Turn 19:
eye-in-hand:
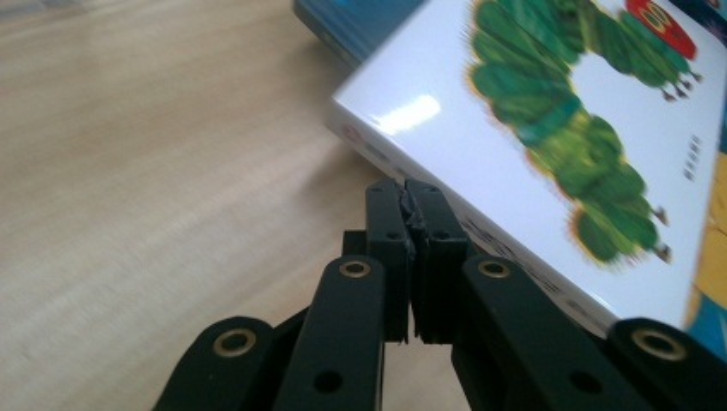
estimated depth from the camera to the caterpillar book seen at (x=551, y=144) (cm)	12.6
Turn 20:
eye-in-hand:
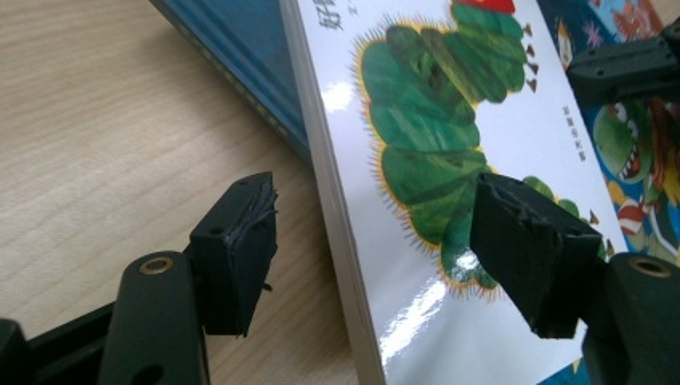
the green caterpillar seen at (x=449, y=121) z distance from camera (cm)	12.1
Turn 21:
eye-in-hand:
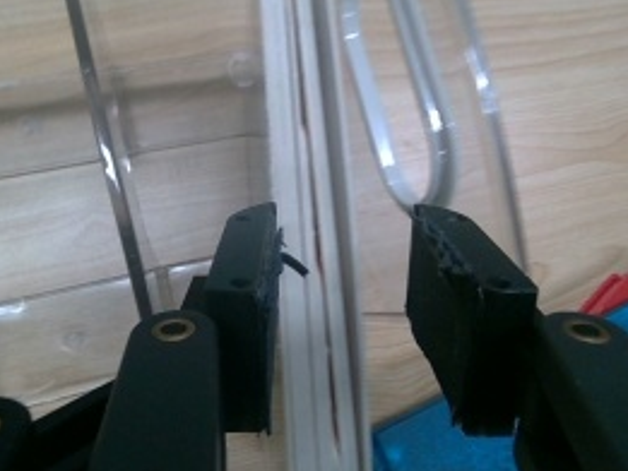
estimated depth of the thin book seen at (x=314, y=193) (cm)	10.6
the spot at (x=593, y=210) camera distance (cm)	29.3
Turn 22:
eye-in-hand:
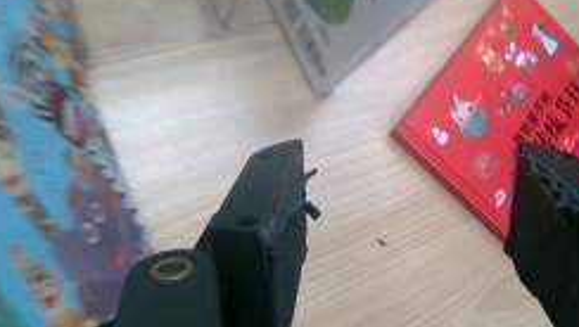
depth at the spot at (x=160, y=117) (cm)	29.6
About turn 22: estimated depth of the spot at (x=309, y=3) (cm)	28.8
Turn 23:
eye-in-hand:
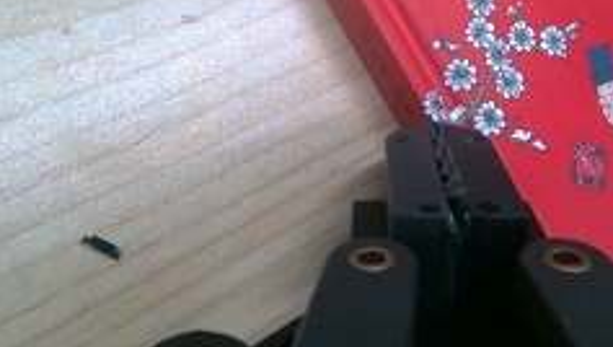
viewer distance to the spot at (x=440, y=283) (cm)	7.3
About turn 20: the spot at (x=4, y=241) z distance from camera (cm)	9.8
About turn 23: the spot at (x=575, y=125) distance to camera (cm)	10.4
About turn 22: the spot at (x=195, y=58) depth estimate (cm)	30.9
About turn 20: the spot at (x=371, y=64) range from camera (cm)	11.2
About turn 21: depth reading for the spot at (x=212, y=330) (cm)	7.2
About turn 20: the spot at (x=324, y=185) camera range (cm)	9.1
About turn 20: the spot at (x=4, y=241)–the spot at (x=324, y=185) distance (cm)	9.3
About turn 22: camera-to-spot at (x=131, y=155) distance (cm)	28.8
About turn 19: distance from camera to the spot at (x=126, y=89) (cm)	13.7
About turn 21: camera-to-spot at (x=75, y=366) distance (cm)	22.1
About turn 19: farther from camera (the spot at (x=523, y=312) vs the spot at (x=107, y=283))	spot at (x=107, y=283)
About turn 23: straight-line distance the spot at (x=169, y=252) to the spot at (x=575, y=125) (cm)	7.8
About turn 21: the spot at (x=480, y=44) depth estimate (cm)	28.7
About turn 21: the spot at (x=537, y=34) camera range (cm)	30.4
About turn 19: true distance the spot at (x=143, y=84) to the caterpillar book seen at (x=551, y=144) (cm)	14.9
